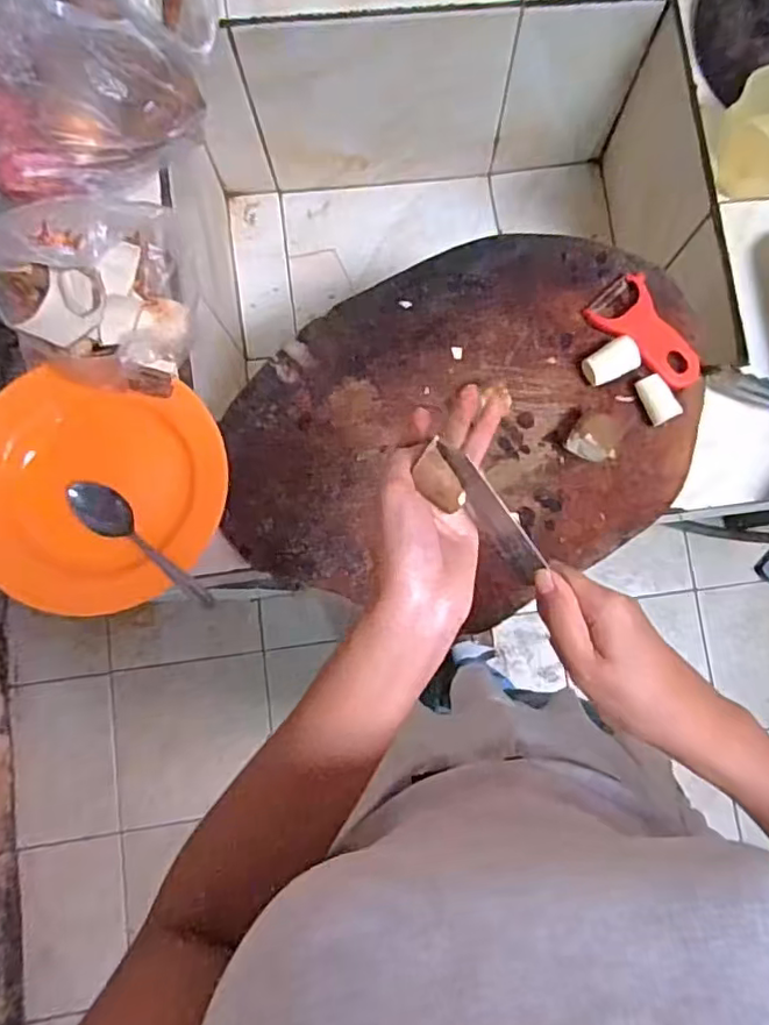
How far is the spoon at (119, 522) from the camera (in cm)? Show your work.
Opposite edges: (79, 482), (204, 606)
Physical size across the line of sight ≈ 14.7 cm
Size in pixels = √((204 − 79)² + (606 − 482)²) = 176 px
Focal length ≈ 670 px
Depth = focal length × physical size ÷ size in pixels = 670 × 14.7 ÷ 176 = 56.0 cm
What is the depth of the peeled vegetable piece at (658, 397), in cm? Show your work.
Opposite edges: (645, 376), (669, 421)
Physical size across the line of sight ≈ 4.5 cm
Size in pixels = √((669 − 645)² + (421 − 376)²) = 51 px
Depth = focal length × physical size ÷ size in pixels = 670 × 4.5 ÷ 51 = 59.1 cm
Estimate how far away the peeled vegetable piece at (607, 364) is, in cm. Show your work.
Opposite edges: (584, 376), (638, 346)
Physical size across the line of sight ≈ 5.4 cm
Size in pixels = √((638 − 584)² + (376 − 346)²) = 62 px
Depth = focal length × physical size ÷ size in pixels = 670 × 5.4 ÷ 62 = 58.4 cm
